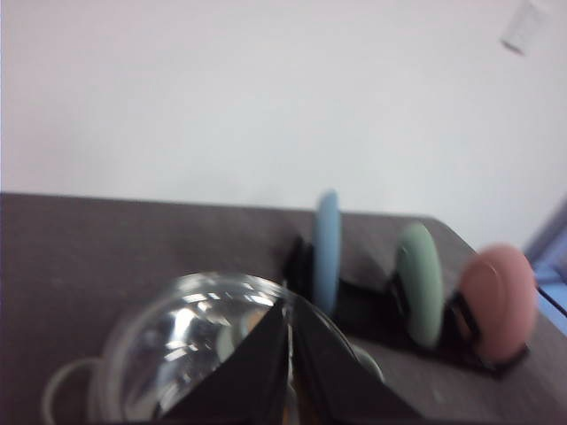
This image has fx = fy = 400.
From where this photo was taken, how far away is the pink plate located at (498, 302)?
61.8 cm.

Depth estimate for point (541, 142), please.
119.4 cm.

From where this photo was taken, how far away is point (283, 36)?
68.4 cm.

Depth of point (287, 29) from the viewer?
67.9 cm.

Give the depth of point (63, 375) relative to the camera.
32.2 cm.

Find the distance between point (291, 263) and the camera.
67.6 cm.

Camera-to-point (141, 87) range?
63.3 cm.

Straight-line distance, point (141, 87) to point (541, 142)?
111.9 cm.

